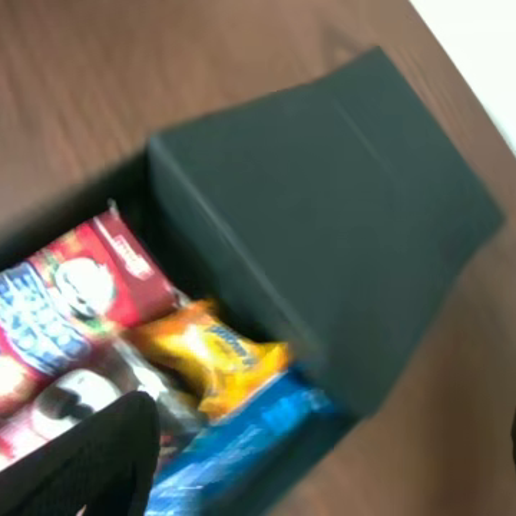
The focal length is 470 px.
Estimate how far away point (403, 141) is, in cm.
41.5
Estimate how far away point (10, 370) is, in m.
0.233
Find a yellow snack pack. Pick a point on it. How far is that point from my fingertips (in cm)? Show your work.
Where the fingertips would meet: pixel (328, 426), depth ≈ 9.5 cm
Yellow snack pack: pixel (227, 364), depth ≈ 26.1 cm
Forward = object depth - fingertip depth = 26.1 - 9.5 = 16.6 cm
Right of the fingertips ≈ -5.7 cm
Down from the fingertips ≈ 2.6 cm
Straight-line distance = sqrt(forward^2 + right^2 + down^2) = sqrt(16.6^2 + (-5.7)^2 + 2.6^2) = 17.7 cm
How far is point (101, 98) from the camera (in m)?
0.333
